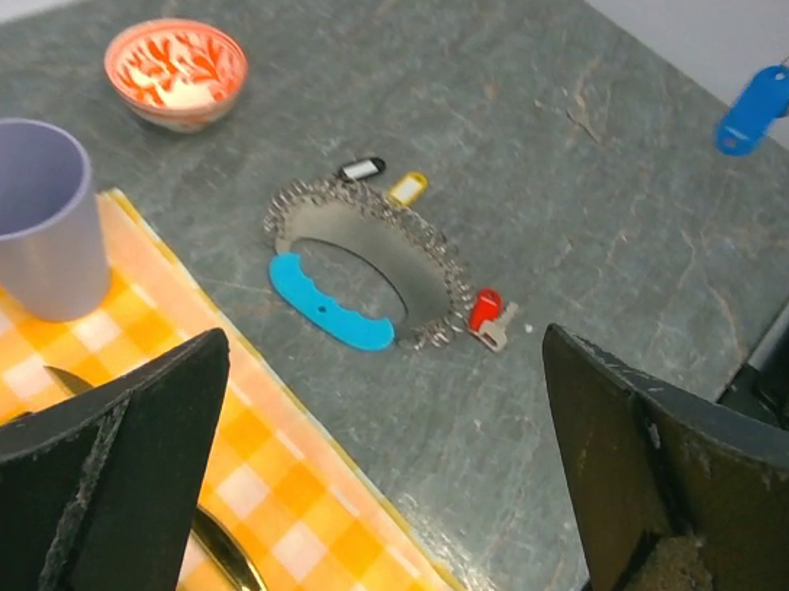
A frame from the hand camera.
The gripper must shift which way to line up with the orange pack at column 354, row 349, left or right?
not in this picture
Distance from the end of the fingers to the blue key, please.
25.6cm
